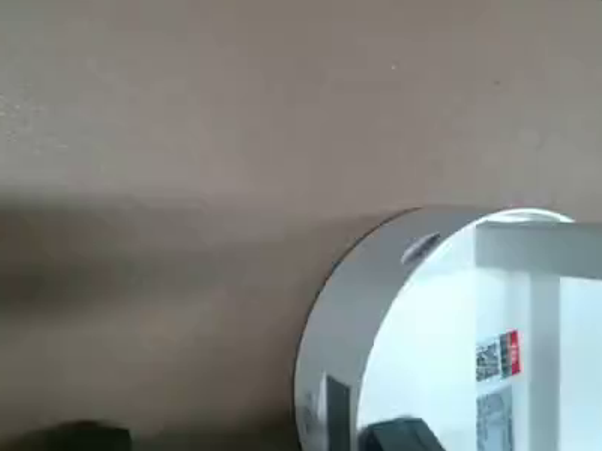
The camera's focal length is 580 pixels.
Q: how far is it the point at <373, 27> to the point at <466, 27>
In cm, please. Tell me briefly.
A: I'd say 3.9 cm.
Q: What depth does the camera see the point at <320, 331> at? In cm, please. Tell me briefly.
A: It's roughly 17.3 cm from the lens.
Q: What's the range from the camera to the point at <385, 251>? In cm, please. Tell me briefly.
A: 17.3 cm.
